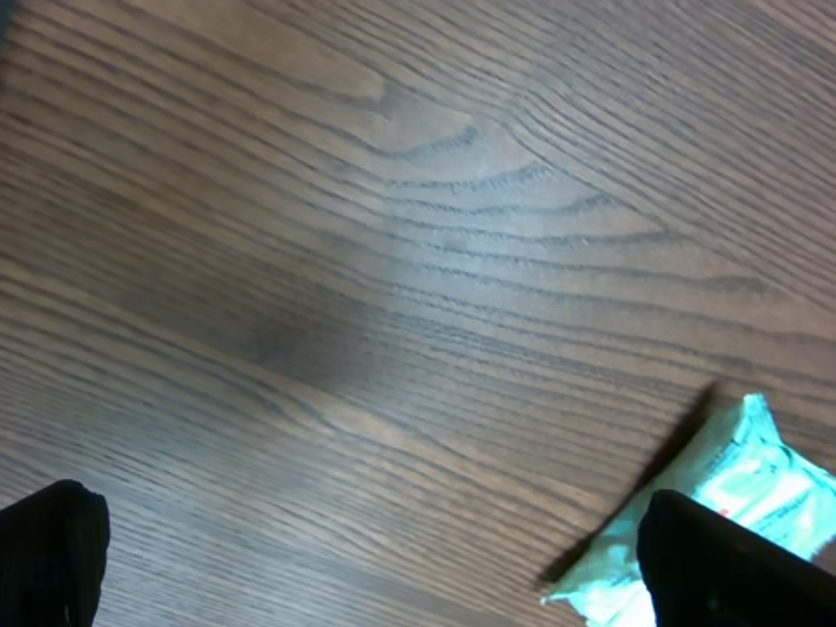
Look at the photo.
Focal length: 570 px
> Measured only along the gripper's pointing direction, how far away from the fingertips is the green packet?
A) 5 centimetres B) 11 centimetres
B
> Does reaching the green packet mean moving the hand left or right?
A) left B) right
B
